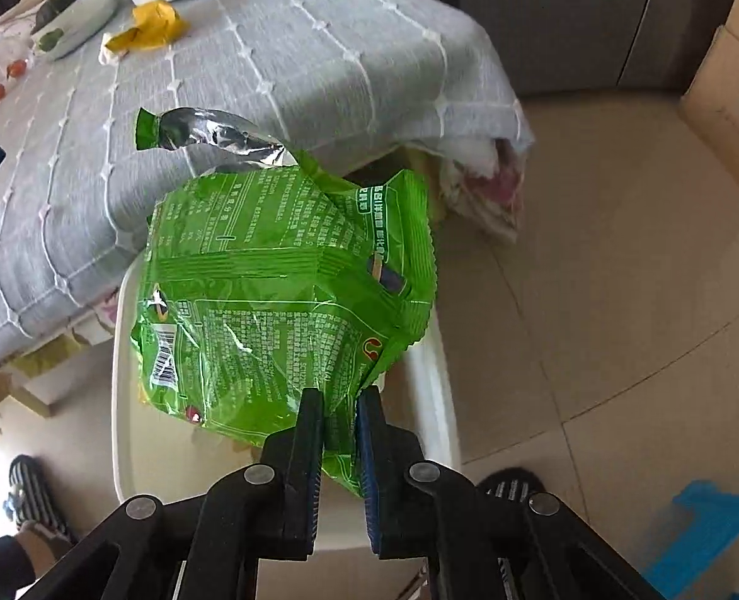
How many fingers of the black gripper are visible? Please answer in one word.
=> Two
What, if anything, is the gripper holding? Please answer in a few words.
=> An opened green plastic package
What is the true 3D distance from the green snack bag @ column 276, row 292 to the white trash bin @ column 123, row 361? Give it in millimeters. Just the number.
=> 179
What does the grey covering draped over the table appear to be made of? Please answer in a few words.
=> Woven fabric
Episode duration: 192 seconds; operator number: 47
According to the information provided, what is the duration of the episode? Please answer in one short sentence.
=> The episode duration is 192 seconds.
